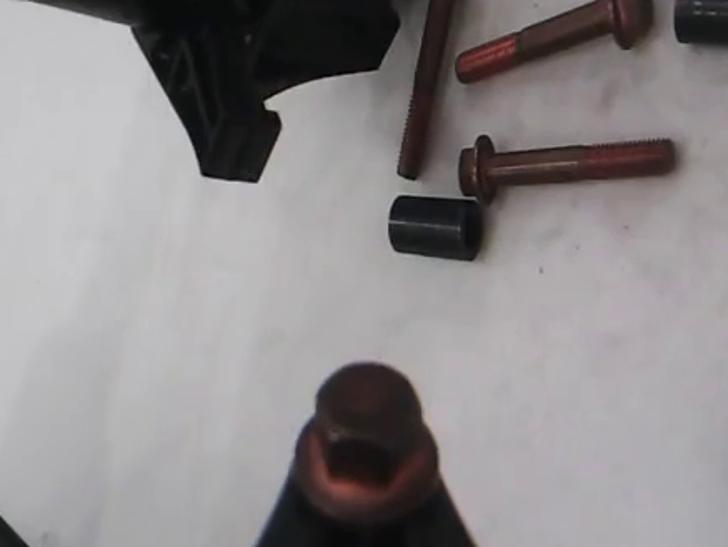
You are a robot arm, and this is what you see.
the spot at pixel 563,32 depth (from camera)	24.9 cm.
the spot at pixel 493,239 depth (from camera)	27.1 cm.
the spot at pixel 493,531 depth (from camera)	27.2 cm.
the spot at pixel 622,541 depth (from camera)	24.6 cm.
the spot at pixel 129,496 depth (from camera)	39.1 cm.
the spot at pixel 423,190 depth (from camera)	28.8 cm.
